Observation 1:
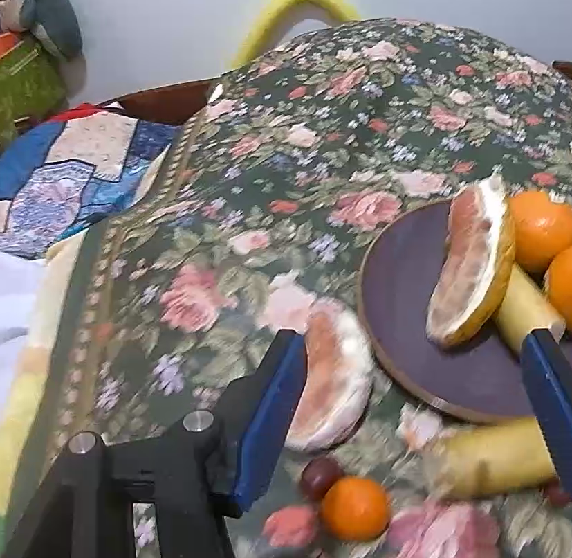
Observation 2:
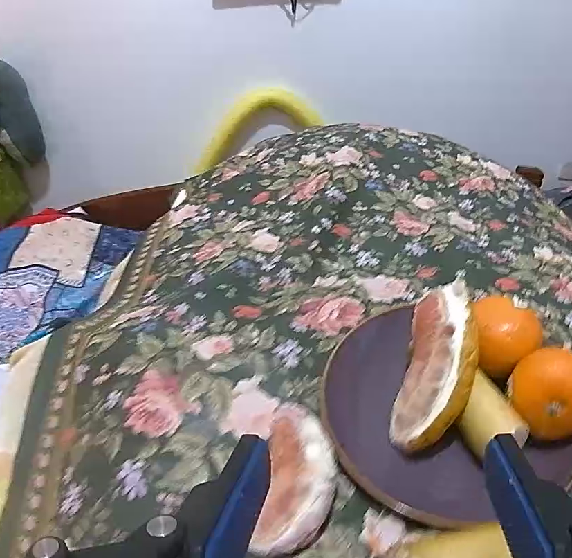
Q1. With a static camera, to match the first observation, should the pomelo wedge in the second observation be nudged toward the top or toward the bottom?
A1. Toward the top.

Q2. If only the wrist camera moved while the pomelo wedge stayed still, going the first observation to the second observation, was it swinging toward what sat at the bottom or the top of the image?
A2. The top.

